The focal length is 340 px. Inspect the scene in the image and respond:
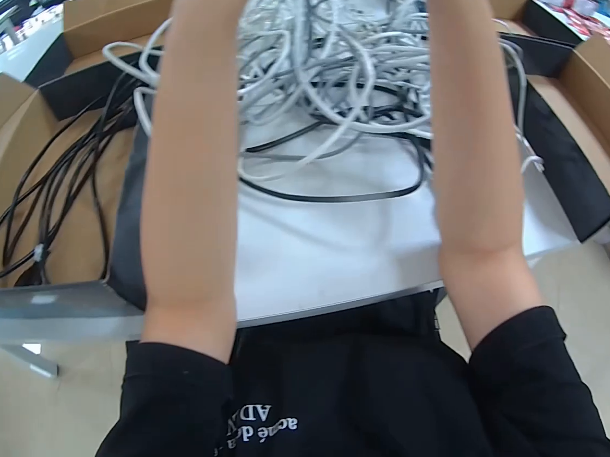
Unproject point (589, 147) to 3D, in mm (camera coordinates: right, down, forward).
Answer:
(463, -132, 387)

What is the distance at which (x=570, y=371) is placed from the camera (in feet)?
0.549

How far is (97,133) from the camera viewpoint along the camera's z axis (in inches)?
12.99

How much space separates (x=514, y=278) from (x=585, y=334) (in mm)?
1315

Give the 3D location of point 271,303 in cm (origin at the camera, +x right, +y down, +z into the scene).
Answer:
(-3.0, 6.5, 28.4)

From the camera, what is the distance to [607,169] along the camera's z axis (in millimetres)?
367

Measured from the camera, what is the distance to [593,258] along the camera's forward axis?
1.119 metres

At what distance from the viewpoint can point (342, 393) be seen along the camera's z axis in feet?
0.708

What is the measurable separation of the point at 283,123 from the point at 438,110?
8.92 inches

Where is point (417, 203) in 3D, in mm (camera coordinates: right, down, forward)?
(115, -25, 329)

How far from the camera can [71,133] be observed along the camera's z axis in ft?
1.279

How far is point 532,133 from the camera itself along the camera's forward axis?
362 mm

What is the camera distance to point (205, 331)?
216 mm

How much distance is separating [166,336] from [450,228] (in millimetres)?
229

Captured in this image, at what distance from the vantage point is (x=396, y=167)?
356 mm
